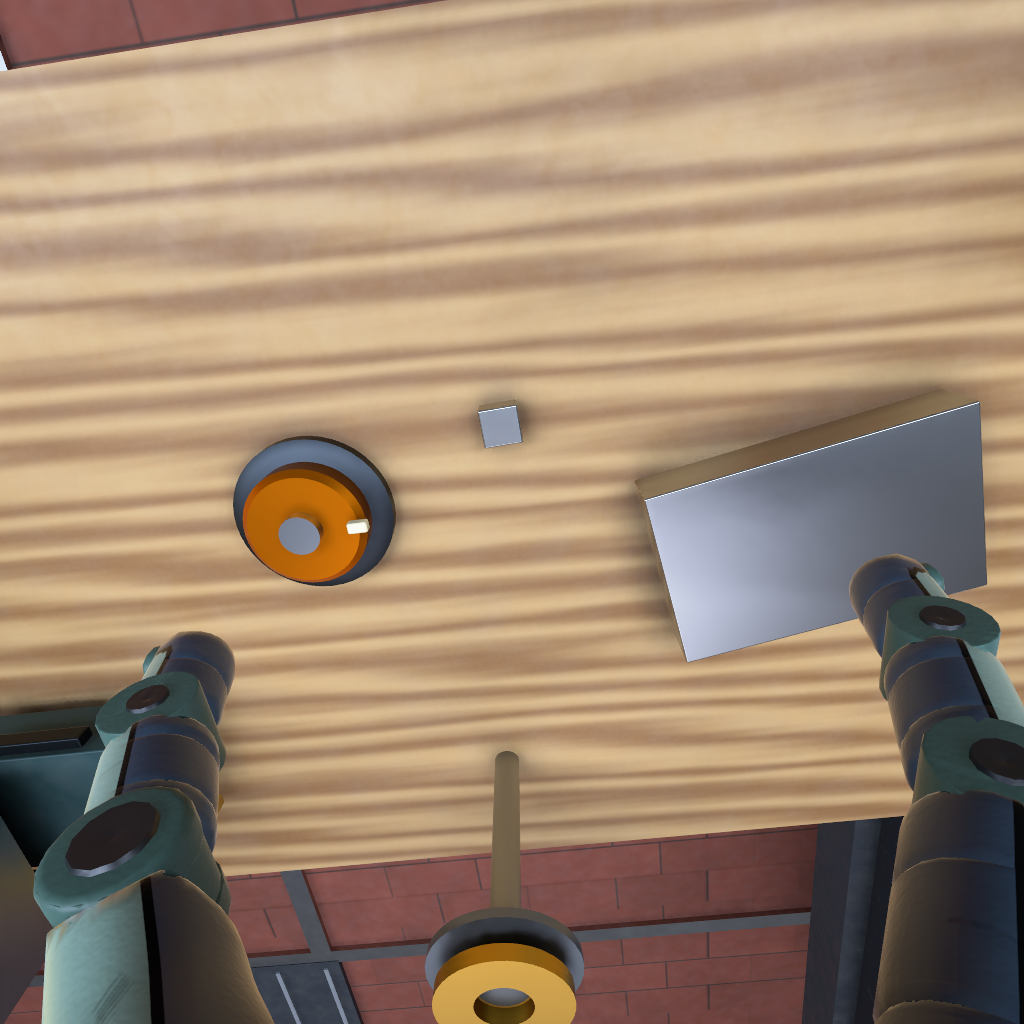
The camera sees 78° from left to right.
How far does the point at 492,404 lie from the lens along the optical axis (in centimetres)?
55.7

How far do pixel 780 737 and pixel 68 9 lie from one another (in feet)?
5.629

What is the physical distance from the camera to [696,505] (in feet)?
1.797

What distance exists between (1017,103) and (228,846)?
1.069m

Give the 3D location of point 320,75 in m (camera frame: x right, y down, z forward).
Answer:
(-0.142, -0.324, 0.468)

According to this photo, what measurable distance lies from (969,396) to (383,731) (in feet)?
2.191

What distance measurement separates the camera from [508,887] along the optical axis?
0.567 m

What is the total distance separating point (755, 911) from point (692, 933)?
232mm

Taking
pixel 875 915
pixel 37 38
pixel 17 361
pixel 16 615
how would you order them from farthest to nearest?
pixel 875 915 > pixel 37 38 > pixel 16 615 > pixel 17 361

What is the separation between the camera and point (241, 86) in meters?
0.471

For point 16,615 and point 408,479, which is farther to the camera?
point 16,615

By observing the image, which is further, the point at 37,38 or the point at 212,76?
the point at 37,38

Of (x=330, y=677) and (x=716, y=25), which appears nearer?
(x=716, y=25)

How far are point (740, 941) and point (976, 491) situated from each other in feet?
7.539

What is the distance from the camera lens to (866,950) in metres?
1.421

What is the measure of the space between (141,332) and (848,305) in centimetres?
60.0

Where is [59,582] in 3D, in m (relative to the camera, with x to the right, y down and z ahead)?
(-0.455, 0.071, 0.636)

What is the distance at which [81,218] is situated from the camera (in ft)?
1.661

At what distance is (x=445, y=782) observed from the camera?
0.738m

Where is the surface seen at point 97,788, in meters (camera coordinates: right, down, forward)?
(-0.042, 0.028, 0.064)

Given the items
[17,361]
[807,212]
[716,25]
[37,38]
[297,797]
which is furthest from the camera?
[37,38]

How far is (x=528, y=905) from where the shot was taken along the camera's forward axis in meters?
2.145

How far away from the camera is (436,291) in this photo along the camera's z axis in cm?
52.7
